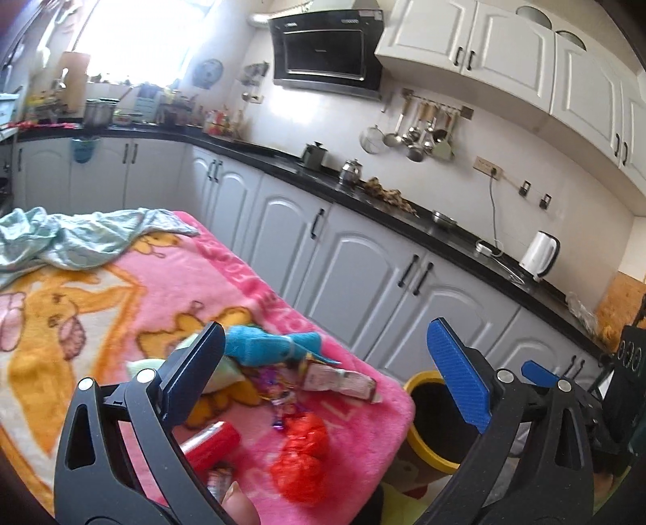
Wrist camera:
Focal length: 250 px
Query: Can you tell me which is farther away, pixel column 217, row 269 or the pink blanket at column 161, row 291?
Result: pixel column 217, row 269
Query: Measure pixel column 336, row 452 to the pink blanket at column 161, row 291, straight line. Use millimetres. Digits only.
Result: 370
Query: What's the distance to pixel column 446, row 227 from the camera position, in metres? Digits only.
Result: 1.095
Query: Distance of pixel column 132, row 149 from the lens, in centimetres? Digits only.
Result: 108.5
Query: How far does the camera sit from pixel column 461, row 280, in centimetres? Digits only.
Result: 72.8
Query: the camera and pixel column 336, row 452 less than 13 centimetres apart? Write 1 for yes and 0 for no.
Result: 0
